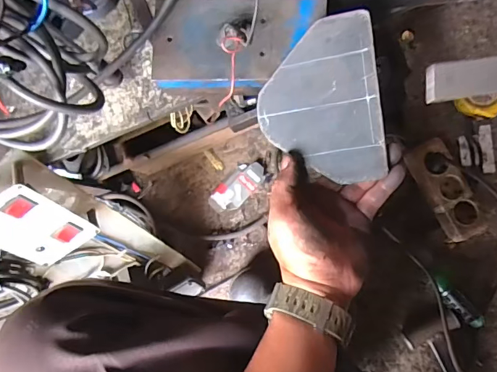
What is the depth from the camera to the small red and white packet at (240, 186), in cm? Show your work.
Edges: (214, 209), (261, 163)
Actual span across the view ≈ 11.4 cm
Span in the image = sqrt((261 - 214)^2 + (209 - 163)^2) = 66 px
Focal length ≈ 430 px
Depth = focal length * actual span / span in the image = 430 * 11.4 / 66 = 74.3 cm
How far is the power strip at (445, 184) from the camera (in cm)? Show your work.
Edges: (420, 144), (473, 237)
Actual span across the view ≈ 16.8 cm
Span in the image = sqrt((473 - 420)^2 + (237 - 144)^2) = 107 px
Depth = focal length * actual span / span in the image = 430 * 16.8 / 107 = 67.5 cm
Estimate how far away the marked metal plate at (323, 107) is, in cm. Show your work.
Edges: (343, 12), (342, 184)
Actual span across the view ≈ 15.2 cm
Span in the image = sqrt((343 - 342)^2 + (184 - 12)^2) = 172 px
Depth = focal length * actual span / span in the image = 430 * 15.2 / 172 = 38.0 cm
